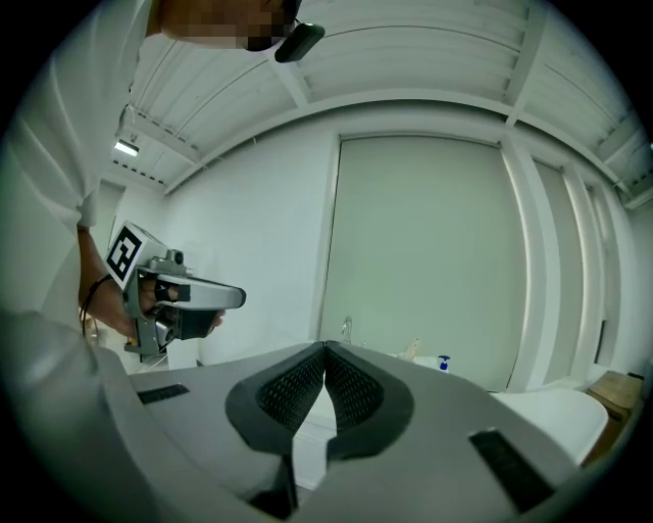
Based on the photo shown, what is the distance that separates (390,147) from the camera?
1.11 m

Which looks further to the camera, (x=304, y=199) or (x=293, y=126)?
(x=293, y=126)

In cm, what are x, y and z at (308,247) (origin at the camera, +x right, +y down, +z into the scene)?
(-12.4, -10.0, 101.3)

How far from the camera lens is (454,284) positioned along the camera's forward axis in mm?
833

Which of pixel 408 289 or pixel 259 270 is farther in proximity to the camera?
pixel 259 270

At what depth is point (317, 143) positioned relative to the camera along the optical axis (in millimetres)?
1165

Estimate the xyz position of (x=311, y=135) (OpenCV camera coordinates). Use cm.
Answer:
(-14.8, -121.4, 121.2)

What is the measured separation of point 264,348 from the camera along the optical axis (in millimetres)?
993

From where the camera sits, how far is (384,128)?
1.10m

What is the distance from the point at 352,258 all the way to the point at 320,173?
70.8 cm

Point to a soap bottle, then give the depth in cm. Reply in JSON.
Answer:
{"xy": [442, 363], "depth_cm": 48.2}

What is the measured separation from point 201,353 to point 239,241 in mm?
1307

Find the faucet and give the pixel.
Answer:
[346,329]

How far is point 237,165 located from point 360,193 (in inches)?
60.68

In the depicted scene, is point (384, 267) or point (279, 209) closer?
point (384, 267)

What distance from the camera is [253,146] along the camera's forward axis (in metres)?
1.49

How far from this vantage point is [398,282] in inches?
37.22

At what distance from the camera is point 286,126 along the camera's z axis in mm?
1376

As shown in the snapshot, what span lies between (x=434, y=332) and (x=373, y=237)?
75.8 centimetres
